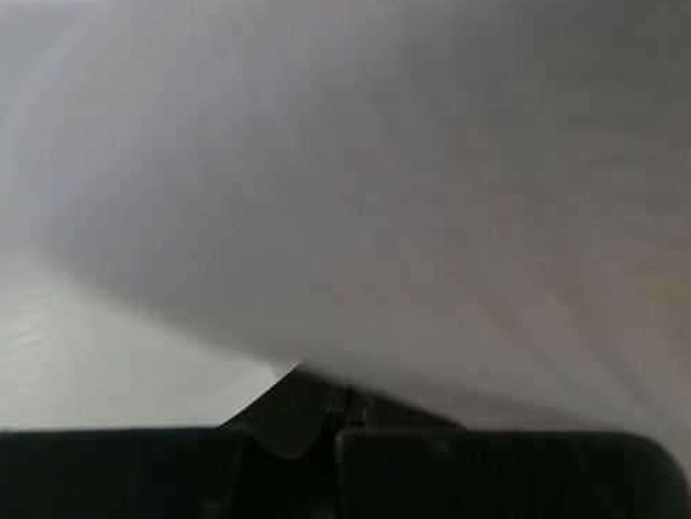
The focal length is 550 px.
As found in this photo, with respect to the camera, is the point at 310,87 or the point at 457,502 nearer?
the point at 457,502

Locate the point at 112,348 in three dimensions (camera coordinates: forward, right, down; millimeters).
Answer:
(221, -92, 35)

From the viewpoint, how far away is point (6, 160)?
0.188m

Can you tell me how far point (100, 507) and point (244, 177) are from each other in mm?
155

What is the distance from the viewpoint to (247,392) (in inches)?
10.16

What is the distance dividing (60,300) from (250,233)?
0.083 m

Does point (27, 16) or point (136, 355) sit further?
point (136, 355)

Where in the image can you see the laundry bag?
[489,177]

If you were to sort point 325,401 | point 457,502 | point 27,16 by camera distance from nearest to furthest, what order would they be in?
point 457,502, point 325,401, point 27,16

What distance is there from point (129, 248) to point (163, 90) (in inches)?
2.12

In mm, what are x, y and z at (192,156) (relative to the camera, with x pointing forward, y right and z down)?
(183, -50, -34)

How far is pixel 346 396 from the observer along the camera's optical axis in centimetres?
9.2

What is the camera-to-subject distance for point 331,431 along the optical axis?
7.5cm

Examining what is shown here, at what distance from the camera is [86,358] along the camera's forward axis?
0.217 metres

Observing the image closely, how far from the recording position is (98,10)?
0.622 feet

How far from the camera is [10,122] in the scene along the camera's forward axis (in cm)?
18.6

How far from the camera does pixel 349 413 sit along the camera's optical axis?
0.273 feet

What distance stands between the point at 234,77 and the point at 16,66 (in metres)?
0.070
